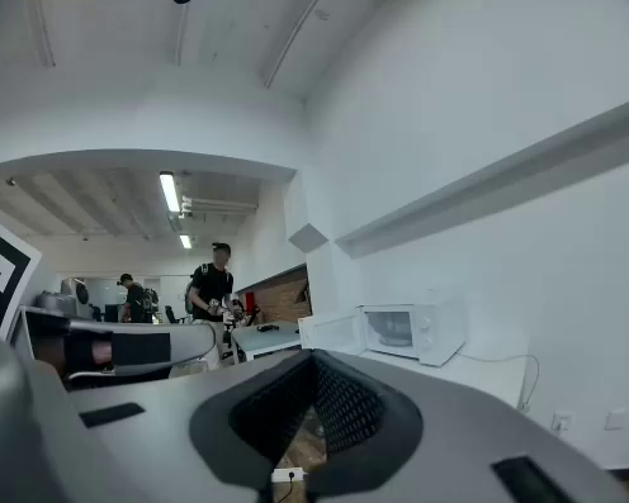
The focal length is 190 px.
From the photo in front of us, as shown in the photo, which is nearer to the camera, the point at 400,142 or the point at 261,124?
the point at 400,142

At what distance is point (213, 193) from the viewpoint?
3155mm

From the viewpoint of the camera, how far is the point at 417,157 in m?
0.808

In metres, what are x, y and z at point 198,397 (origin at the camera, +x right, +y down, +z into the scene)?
(-0.042, 0.052, 0.052)

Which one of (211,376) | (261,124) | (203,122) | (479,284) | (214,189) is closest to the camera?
(211,376)

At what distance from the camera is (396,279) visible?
1117 millimetres

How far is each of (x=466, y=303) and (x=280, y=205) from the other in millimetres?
2163

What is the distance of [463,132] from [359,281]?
3.654 feet

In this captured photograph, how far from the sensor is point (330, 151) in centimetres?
140.4

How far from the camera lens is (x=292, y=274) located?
2.433 metres

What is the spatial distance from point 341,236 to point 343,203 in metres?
0.230

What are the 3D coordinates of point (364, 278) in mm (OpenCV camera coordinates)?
(361, 193, 1346)

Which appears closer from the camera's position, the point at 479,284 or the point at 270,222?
the point at 479,284

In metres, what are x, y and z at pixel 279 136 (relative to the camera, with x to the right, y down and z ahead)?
(-0.305, -1.001, 1.507)

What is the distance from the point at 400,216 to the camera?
104.4 cm

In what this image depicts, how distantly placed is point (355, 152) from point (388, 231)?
0.565 meters

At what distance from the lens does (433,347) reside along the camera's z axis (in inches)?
23.44

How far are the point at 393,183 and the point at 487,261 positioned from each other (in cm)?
60.2

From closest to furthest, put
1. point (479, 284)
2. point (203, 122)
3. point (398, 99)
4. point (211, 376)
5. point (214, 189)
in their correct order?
1. point (211, 376)
2. point (479, 284)
3. point (398, 99)
4. point (203, 122)
5. point (214, 189)

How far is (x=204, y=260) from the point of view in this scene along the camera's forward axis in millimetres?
5239

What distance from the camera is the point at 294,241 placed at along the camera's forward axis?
1.644m

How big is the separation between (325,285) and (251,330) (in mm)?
1202

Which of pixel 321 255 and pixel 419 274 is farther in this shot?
pixel 321 255
